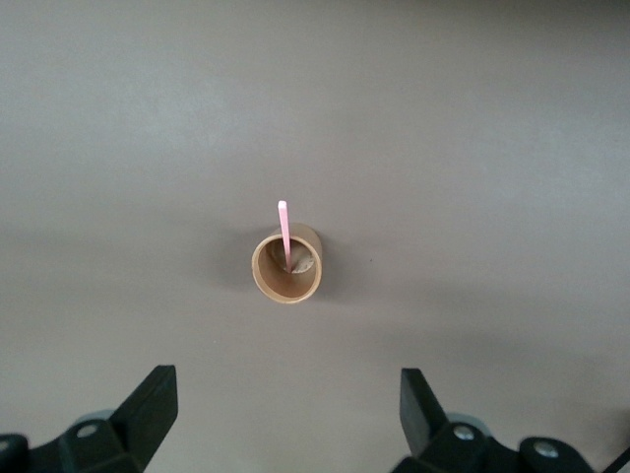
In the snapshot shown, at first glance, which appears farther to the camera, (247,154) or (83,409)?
(83,409)

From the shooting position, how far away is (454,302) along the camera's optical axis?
57.0cm

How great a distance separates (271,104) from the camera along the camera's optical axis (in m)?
0.533

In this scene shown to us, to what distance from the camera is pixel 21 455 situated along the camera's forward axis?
0.314 ft

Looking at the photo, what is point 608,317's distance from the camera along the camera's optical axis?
569 mm

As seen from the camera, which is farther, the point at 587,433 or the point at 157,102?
the point at 587,433

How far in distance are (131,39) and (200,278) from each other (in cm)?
34.9

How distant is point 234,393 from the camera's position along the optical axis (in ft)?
1.969

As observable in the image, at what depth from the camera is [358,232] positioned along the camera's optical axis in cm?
55.7

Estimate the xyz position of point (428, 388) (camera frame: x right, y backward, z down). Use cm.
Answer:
(3.8, -13.1, 5.2)

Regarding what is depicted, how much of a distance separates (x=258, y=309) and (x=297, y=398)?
0.157 meters

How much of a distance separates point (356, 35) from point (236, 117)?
0.199 m

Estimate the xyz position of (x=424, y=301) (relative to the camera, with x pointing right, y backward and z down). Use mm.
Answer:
(161, -571, 94)

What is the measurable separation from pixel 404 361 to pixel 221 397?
0.959 feet

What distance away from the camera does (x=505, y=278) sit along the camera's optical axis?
22.16 inches

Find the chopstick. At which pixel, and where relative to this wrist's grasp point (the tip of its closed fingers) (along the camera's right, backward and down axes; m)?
(284,234), offset (-0.024, -0.243, -0.064)

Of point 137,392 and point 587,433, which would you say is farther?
point 587,433

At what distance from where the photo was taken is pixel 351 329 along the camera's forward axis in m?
0.580

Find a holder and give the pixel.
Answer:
(286, 264)
